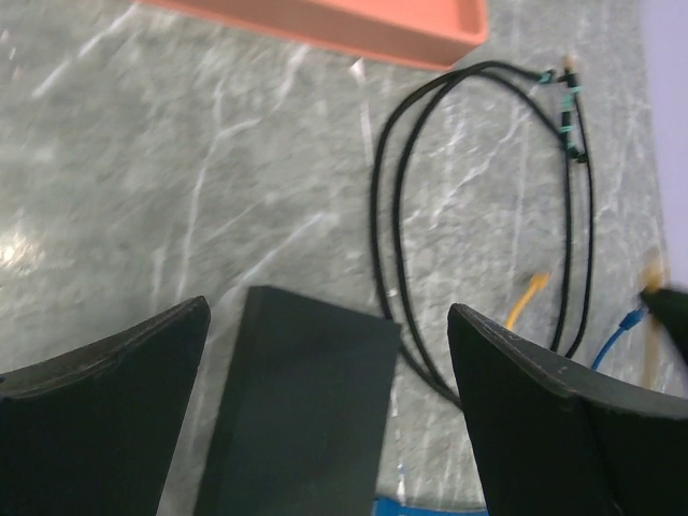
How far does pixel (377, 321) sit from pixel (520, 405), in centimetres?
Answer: 17.1
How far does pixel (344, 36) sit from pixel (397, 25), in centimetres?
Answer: 3.5
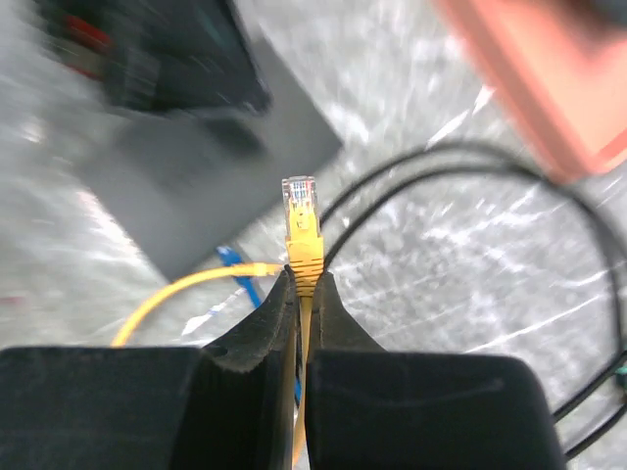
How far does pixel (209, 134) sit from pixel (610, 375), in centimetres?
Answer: 42.4
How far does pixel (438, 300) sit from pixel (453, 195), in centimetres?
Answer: 9.1
